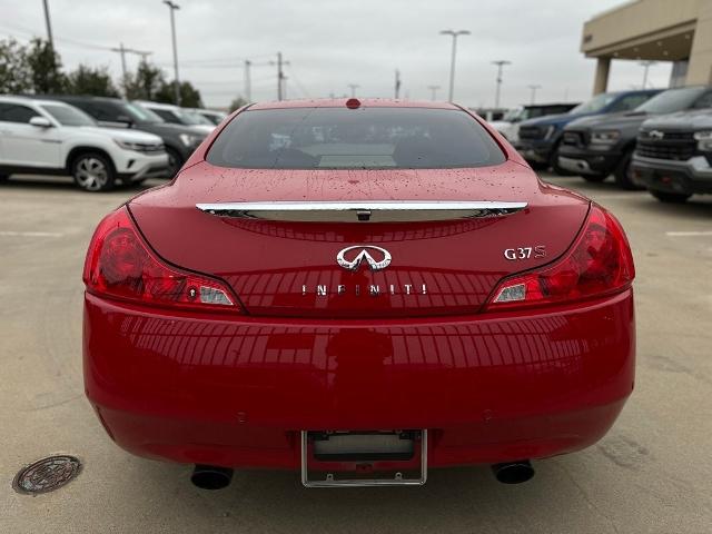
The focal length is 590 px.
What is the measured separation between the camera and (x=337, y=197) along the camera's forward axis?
1.67m

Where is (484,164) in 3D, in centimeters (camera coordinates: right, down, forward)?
(48, -39, 221)

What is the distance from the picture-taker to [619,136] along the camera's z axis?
9680mm

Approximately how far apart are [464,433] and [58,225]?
680cm

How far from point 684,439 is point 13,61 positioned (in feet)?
83.8

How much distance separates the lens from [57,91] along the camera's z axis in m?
22.9

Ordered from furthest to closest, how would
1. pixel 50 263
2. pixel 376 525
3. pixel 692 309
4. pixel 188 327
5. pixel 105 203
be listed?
1. pixel 105 203
2. pixel 50 263
3. pixel 692 309
4. pixel 376 525
5. pixel 188 327

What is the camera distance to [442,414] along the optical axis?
158 cm

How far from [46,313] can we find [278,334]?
10.1 ft

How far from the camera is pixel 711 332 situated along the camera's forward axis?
145 inches

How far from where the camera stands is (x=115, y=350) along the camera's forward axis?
5.40ft

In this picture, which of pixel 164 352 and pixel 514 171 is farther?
pixel 514 171

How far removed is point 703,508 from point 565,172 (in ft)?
37.9

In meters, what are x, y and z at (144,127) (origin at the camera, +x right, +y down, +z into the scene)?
(-4.38, -2.89, 12.09)

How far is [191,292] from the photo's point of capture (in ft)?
5.29

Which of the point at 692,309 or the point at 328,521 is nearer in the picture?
the point at 328,521

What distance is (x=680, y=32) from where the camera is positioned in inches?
1075

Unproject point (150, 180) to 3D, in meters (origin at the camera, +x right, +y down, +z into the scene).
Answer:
(-4.37, -1.84, 12.47)

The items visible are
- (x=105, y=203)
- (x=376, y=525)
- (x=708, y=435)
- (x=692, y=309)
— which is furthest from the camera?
(x=105, y=203)

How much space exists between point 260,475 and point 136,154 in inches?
344

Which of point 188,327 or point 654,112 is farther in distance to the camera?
point 654,112

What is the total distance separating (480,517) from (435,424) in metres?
0.65

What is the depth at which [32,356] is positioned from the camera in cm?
329
